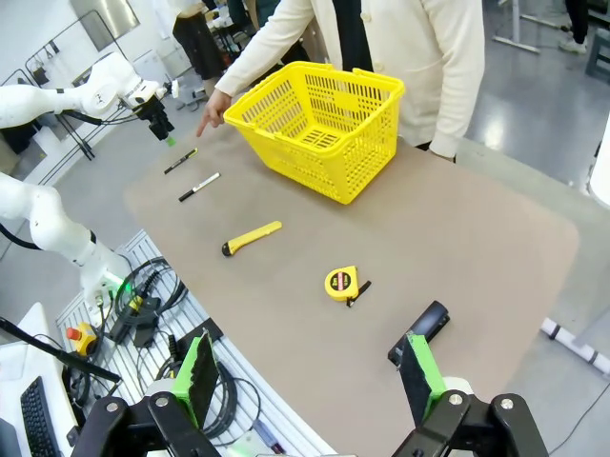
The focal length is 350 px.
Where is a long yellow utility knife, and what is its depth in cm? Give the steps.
Pixel: (253, 237)
Edge pixels: (222, 252), (279, 221)
Size in the image = √((279 − 222)² + (252 − 221)²) = 65 px
Real size ≈ 14.2 cm
Distance from the camera = focal length × real size ÷ size in the image = 350 × 14.2 ÷ 65 = 76.5 cm
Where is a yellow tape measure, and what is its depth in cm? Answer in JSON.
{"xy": [342, 284], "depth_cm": 61.0}
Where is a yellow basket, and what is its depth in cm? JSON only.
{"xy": [323, 127], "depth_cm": 90.6}
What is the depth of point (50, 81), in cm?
290.0
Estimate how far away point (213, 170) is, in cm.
96.1
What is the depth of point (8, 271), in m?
2.884
